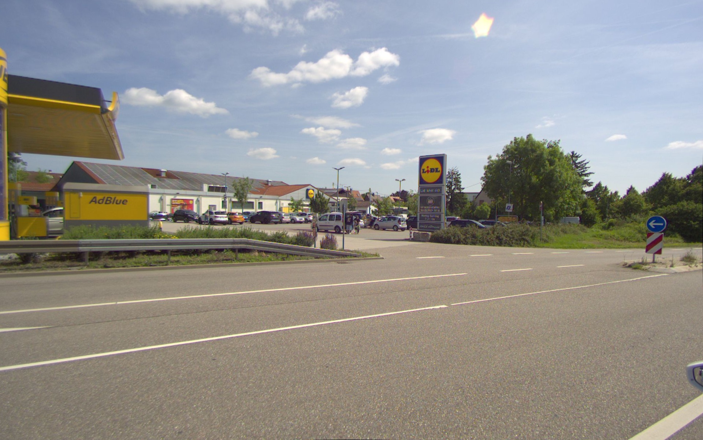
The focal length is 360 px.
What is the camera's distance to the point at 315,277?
908 centimetres

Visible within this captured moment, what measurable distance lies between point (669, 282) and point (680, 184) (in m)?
60.6

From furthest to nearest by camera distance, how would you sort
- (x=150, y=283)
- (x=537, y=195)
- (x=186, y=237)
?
(x=537, y=195)
(x=186, y=237)
(x=150, y=283)

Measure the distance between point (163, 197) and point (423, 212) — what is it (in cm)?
4223

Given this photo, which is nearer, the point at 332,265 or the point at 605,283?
the point at 605,283

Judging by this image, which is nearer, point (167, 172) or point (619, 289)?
point (619, 289)

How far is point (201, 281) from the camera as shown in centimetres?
831

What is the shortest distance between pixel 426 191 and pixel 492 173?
9.73 metres

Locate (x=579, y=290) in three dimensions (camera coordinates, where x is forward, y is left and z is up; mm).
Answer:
(7863, -4913, -1425)

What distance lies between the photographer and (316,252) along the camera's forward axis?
13.3 meters

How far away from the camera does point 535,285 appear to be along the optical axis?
8.55 metres

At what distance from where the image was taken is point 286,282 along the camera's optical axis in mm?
8289

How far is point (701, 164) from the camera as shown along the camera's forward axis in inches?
2077

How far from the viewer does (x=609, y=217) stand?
171 feet

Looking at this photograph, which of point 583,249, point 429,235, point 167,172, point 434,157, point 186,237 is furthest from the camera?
point 167,172

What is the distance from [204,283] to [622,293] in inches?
359

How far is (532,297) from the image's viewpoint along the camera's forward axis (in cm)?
708

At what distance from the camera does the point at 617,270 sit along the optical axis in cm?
1127

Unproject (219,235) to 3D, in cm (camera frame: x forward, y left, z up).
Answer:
(1323, 496, -47)

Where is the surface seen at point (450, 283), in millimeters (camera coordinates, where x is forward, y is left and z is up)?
(8533, -2277, -1377)

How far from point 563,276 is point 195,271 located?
10.1m

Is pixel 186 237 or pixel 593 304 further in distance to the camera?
pixel 186 237

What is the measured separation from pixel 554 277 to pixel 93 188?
742 inches
